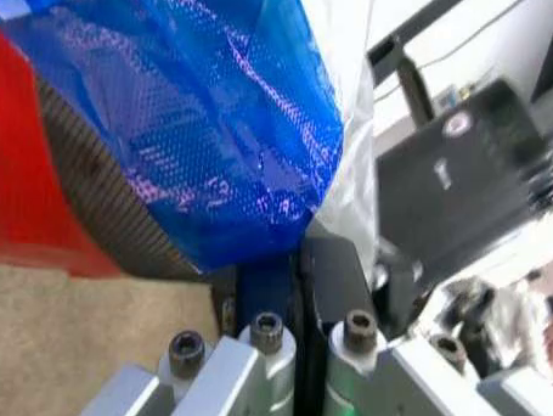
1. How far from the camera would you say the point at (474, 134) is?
Approximately 707 millimetres.
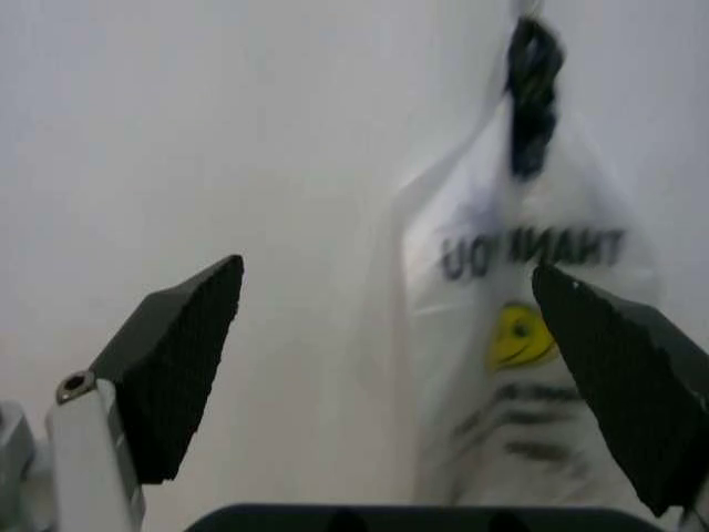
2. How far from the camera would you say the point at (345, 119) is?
Approximately 368 millimetres.
